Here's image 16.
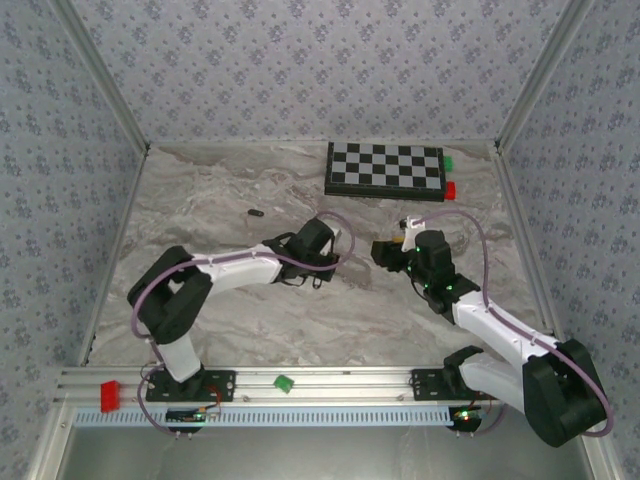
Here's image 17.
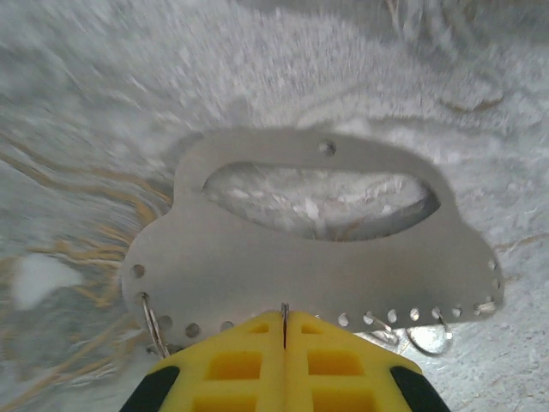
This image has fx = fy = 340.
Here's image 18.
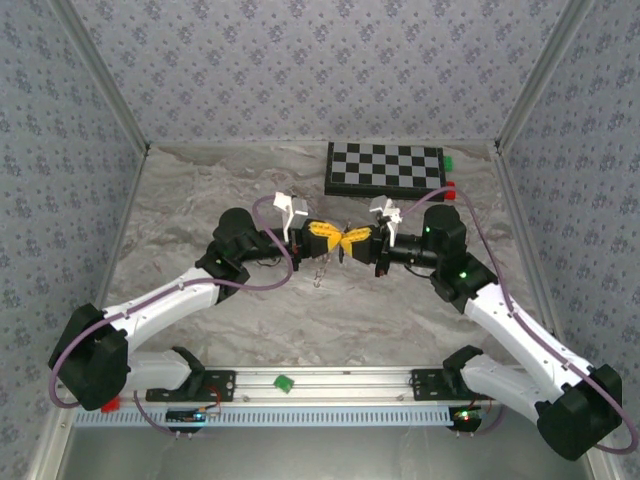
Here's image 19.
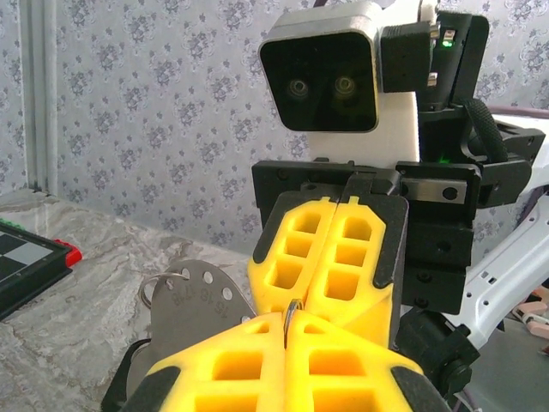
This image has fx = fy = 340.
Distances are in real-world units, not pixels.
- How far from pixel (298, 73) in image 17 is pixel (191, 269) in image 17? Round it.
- 10 cm
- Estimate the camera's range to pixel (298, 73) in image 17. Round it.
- 15 cm
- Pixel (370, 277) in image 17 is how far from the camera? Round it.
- 14 cm
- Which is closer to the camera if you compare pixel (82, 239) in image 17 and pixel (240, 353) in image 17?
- pixel (240, 353) in image 17
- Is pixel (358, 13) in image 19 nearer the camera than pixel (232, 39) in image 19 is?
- yes
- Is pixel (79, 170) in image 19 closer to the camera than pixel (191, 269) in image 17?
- no
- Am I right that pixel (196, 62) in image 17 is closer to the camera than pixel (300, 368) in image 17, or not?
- no
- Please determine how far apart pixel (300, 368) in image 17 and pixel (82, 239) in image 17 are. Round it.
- 10 cm
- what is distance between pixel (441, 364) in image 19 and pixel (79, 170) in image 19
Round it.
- 78 cm
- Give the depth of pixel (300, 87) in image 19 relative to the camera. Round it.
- 13 cm
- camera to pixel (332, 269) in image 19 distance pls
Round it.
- 11 cm
